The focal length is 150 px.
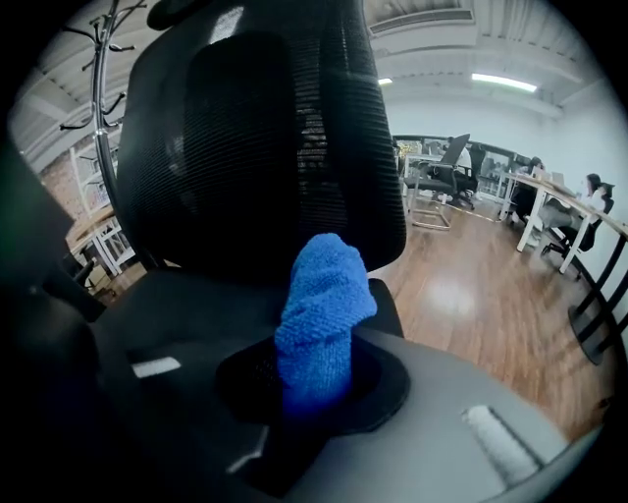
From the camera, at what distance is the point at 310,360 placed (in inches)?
2.74

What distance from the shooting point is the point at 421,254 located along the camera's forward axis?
102.3cm

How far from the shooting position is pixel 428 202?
2084mm

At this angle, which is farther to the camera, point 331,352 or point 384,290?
point 384,290

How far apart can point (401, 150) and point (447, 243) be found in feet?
9.89

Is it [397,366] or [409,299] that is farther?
[409,299]

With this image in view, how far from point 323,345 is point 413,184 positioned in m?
1.57

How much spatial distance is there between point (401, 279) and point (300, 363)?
37.76 inches

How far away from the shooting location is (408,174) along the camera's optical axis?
2012 mm

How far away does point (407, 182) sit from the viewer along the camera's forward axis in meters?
1.23

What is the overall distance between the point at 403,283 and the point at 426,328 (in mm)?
307

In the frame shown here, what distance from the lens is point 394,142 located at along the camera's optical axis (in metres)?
3.00

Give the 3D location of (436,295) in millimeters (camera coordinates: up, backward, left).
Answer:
(-267, -706, -703)

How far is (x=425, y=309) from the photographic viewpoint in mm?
647

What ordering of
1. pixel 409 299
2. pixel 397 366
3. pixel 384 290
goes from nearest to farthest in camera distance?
1. pixel 397 366
2. pixel 384 290
3. pixel 409 299

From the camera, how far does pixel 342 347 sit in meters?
0.07

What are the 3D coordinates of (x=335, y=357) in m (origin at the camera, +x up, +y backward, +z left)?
(-0.059, -0.071, -0.011)
